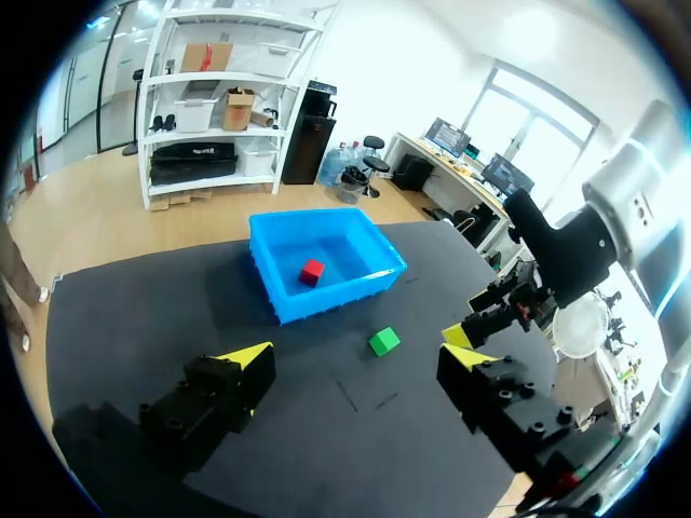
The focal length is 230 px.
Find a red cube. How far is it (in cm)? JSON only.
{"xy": [313, 270], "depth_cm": 35.0}
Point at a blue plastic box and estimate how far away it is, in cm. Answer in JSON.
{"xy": [339, 237], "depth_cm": 47.9}
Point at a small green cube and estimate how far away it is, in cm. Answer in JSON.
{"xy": [384, 340], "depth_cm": 31.4}
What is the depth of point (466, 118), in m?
2.776
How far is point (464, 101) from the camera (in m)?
2.520
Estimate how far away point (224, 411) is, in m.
0.054
